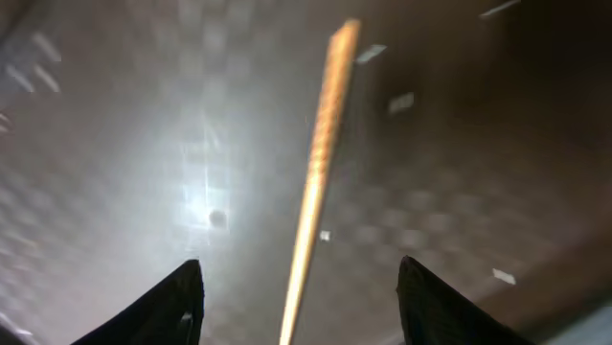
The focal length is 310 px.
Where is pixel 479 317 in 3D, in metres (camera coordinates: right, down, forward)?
(0.036, 0.030, 0.065)

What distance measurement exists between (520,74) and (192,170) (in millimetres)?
169

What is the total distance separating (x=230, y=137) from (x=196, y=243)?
6.9cm

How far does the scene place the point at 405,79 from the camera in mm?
147

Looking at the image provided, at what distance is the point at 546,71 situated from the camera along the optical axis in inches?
5.57

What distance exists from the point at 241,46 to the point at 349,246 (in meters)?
0.120

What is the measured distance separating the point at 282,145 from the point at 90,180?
113mm

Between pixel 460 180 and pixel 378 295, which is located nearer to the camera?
pixel 460 180

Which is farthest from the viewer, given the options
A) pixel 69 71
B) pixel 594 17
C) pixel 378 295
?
pixel 378 295

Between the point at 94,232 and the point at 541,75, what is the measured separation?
0.254 meters

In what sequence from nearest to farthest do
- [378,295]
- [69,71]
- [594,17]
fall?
[594,17]
[69,71]
[378,295]

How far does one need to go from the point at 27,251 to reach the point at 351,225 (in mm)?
205

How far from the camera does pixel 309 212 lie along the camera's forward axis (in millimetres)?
172

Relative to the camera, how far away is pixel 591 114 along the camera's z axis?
146 millimetres

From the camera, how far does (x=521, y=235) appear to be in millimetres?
169

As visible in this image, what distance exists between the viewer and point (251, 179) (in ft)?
0.551

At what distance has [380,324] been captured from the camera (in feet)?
0.636

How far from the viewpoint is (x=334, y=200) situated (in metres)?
0.169

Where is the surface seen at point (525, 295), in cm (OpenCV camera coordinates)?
(12.4, 6.9, 17.5)

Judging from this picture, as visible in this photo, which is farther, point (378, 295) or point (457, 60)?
point (378, 295)

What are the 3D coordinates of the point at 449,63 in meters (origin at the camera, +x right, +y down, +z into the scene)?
(0.066, -0.050, 0.143)

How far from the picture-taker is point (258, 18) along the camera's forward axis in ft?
0.466

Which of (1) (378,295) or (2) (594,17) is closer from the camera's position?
(2) (594,17)
